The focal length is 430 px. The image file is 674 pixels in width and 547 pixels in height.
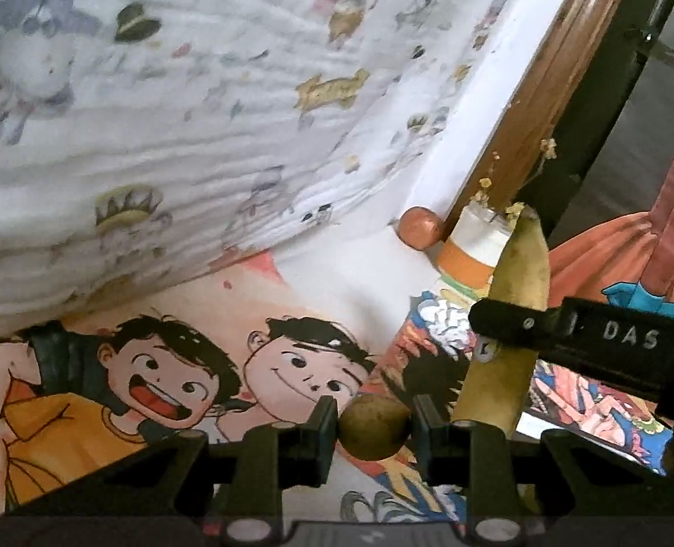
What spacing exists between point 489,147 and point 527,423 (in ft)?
1.420

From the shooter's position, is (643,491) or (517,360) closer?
(643,491)

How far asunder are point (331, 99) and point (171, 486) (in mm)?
229

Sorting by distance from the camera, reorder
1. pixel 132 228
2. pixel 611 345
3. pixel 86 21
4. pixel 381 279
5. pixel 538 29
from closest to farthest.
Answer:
pixel 86 21 → pixel 611 345 → pixel 132 228 → pixel 381 279 → pixel 538 29

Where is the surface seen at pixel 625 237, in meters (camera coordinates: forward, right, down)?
(0.697, 0.567, -0.081)

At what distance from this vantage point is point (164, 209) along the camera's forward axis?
0.584ft

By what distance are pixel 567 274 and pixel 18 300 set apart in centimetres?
86.9

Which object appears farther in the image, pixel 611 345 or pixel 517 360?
pixel 517 360

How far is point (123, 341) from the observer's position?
8.09 inches

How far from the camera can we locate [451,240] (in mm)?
555

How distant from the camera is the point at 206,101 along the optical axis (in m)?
0.161

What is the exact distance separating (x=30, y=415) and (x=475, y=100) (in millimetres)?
652

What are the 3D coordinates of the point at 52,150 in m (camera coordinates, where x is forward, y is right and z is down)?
(0.113, -0.095, -0.042)

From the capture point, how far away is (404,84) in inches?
13.60

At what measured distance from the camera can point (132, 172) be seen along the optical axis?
0.492ft

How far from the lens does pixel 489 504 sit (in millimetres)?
63

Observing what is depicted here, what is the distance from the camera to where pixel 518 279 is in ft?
0.652

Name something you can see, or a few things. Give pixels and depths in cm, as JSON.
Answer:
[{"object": "small round brownish fruit", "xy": [374, 426], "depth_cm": 12.9}]
